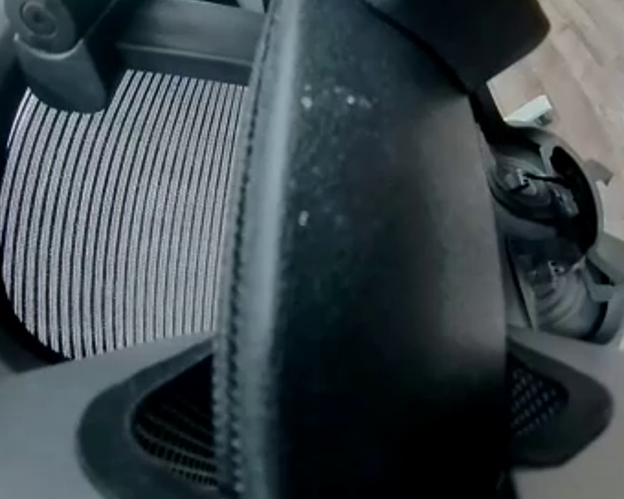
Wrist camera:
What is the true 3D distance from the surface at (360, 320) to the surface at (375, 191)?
38 mm.
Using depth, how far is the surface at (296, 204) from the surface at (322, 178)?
11 mm.
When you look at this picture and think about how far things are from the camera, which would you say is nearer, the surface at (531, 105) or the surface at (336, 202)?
The surface at (336, 202).
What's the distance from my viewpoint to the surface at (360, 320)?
76 mm.
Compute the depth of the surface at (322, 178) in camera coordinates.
77 mm.
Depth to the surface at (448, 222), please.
92 mm.
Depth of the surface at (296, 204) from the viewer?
74 mm.
